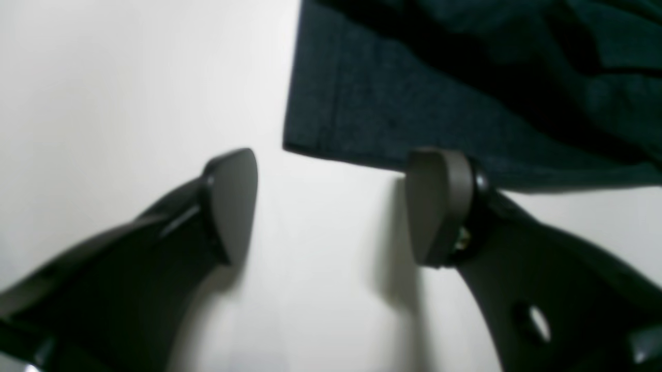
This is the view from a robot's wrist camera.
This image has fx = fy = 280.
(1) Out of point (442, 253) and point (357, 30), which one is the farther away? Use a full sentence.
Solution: Of the pair point (442, 253) and point (357, 30), the one farther out is point (357, 30).
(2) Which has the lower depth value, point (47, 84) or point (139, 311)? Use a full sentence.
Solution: Comparing point (47, 84) and point (139, 311), the smaller distance from the camera belongs to point (139, 311).
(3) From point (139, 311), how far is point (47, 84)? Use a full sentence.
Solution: The Euclidean distance from point (139, 311) to point (47, 84) measures 0.112 metres.
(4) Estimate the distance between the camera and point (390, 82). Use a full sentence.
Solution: The depth of point (390, 82) is 0.118 metres.
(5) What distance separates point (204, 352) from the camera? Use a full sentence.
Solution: The depth of point (204, 352) is 0.115 metres.
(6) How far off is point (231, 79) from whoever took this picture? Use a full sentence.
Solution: The camera's distance to point (231, 79) comes out to 0.114 metres.
